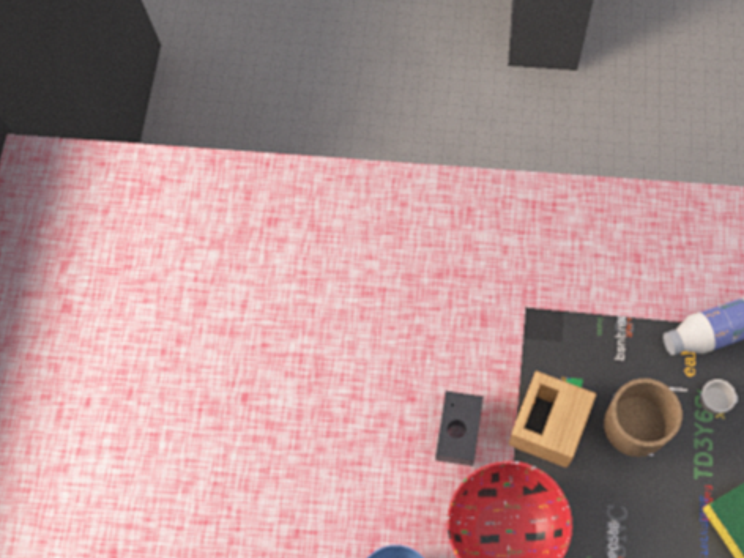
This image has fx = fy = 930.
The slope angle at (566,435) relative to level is 0°.
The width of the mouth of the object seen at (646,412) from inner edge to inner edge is 76 mm.
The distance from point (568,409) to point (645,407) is 121 mm.
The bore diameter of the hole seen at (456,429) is 25 mm.
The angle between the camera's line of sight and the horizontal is 66°.
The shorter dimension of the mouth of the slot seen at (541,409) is 26 mm.
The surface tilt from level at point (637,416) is 0°.
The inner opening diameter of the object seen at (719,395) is 38 mm.
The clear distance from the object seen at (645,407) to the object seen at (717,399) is 47 mm.
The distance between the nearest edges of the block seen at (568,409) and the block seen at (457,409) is 40 mm.
